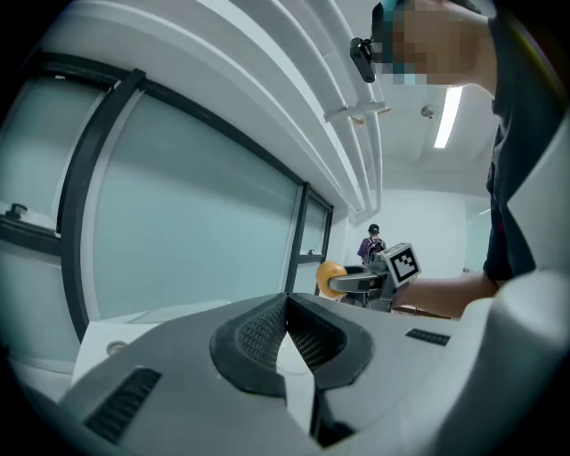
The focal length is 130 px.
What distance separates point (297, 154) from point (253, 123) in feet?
1.44

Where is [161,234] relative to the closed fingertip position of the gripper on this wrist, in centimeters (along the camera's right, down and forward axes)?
(-72.0, -1.2, 49.1)

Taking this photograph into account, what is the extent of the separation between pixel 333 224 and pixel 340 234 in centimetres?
21.2

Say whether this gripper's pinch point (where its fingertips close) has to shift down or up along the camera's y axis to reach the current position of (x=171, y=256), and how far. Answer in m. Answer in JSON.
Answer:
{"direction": "down", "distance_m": 0.119}

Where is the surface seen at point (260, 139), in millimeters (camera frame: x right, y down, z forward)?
(-203, -681, 918)

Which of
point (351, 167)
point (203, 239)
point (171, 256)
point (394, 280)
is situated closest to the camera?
point (394, 280)

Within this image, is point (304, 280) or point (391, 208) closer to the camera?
point (304, 280)

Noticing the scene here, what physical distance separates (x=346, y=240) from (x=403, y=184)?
207.8 centimetres

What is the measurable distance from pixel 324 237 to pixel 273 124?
1885mm

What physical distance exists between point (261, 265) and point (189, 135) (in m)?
1.18

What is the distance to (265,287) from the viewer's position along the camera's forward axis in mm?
1301

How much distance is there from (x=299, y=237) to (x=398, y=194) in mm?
2744

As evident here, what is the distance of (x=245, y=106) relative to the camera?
60.9cm

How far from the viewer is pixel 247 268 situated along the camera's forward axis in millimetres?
1107

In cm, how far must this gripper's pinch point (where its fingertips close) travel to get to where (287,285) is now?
149.4

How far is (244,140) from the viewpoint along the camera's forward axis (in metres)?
0.90

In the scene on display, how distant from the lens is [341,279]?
0.24 m

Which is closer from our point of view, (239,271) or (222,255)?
(222,255)

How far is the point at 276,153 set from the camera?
109.4 centimetres

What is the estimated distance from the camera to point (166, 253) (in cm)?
62.8

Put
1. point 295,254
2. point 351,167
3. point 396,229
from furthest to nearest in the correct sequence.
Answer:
1. point 396,229
2. point 351,167
3. point 295,254

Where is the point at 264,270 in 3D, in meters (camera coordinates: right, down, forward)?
(-0.214, 0.423, 1.273)

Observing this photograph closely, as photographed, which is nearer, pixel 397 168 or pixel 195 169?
pixel 195 169

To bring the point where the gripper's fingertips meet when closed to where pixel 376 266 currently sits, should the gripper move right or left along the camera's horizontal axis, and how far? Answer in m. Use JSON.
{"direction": "right", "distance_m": 0.184}

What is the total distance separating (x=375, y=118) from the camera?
2.339 ft

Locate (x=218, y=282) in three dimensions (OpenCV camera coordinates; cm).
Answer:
(-51.3, 41.8, 90.6)

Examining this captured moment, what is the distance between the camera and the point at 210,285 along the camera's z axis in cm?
85.6
